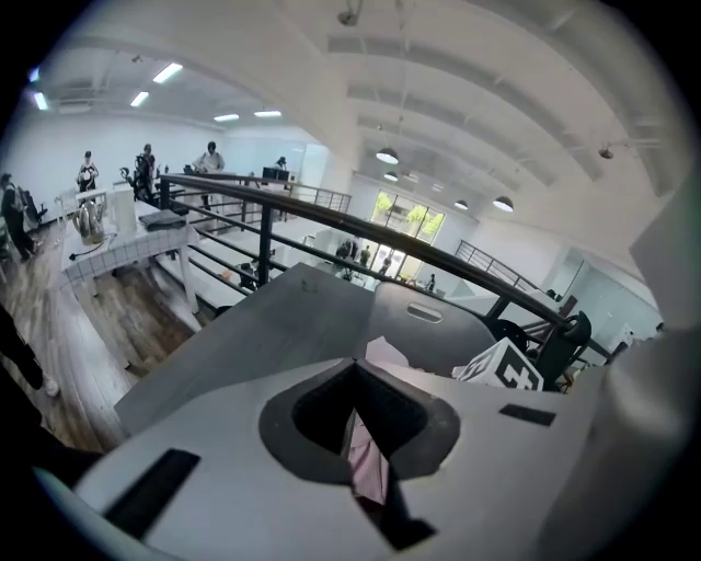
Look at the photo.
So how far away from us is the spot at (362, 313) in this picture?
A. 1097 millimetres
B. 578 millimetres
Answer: B. 578 millimetres
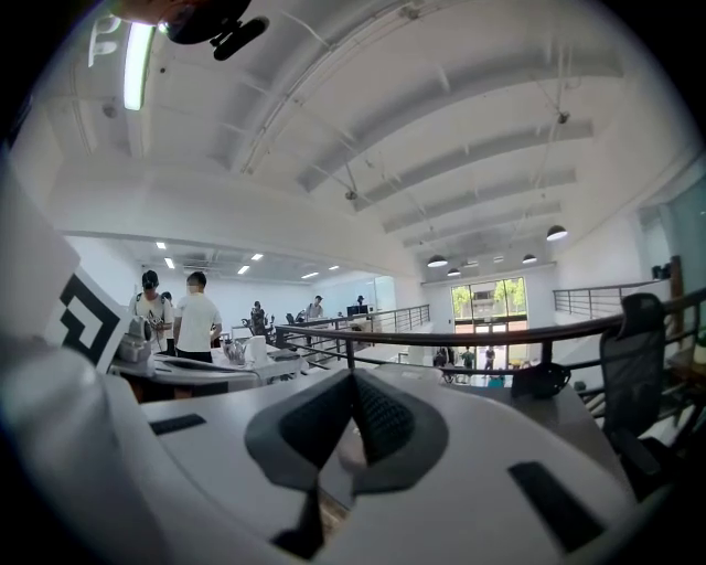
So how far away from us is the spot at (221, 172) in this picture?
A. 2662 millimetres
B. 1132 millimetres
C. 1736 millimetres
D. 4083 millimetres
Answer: C. 1736 millimetres
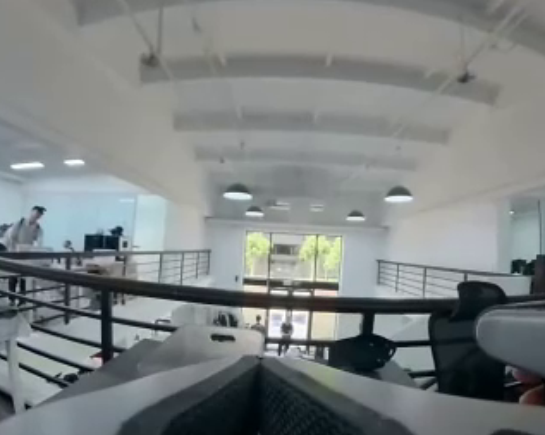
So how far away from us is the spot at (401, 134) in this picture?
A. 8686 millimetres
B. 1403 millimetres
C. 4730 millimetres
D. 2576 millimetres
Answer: C. 4730 millimetres
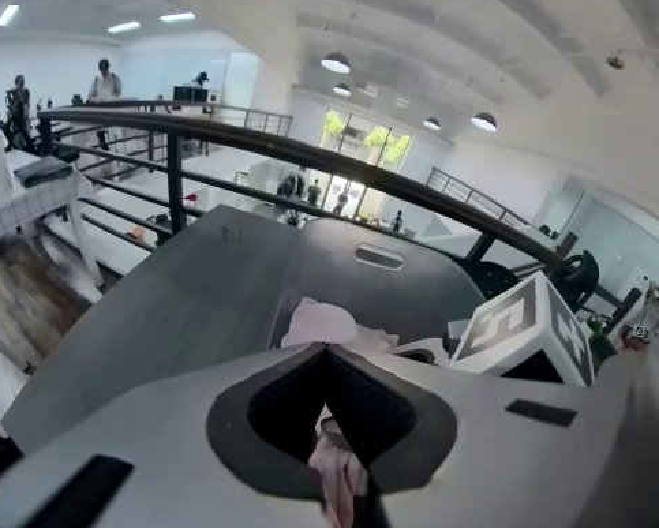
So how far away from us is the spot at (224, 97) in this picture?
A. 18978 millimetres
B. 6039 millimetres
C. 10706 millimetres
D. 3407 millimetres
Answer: D. 3407 millimetres
